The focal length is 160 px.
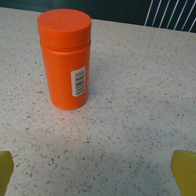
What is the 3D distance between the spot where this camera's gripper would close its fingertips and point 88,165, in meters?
0.081

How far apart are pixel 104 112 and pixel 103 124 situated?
19mm

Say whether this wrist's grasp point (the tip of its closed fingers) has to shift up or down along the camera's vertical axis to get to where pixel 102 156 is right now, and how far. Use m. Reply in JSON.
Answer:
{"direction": "down", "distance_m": 0.028}

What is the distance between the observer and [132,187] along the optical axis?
0.155 meters

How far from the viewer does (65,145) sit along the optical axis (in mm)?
177

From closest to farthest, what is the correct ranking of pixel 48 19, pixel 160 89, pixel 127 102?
pixel 48 19
pixel 127 102
pixel 160 89

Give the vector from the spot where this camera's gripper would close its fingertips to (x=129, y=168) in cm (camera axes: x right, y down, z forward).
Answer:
(3.7, 3.8, 7.5)

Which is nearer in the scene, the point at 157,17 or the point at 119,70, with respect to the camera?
the point at 119,70

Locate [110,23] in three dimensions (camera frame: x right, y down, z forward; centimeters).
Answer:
(3.2, -18.9, 40.8)

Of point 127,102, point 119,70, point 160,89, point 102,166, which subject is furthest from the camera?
point 119,70

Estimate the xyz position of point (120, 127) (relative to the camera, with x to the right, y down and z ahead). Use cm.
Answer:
(2.8, 3.7, 20.1)

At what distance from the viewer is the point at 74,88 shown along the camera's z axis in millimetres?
182

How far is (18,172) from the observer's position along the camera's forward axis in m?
0.153

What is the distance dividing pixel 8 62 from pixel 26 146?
0.169m

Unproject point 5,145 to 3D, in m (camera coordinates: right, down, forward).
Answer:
(-0.103, 0.052, 0.170)

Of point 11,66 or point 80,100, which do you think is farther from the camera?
point 11,66

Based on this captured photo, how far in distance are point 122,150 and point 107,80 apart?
11.8 cm

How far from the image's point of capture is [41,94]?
0.737 ft

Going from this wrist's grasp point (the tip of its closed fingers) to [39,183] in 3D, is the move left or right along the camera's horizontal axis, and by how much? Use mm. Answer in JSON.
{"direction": "left", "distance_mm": 53}

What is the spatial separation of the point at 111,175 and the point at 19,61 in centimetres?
23.6

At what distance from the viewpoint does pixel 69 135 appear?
18.6 centimetres

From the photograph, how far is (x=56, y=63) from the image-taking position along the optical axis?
0.154 m

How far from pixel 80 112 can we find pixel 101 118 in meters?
0.029

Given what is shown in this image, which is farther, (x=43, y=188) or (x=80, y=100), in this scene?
(x=80, y=100)

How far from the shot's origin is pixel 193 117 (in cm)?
22.3

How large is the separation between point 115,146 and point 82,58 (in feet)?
0.338

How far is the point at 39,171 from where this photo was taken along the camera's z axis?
15.6cm
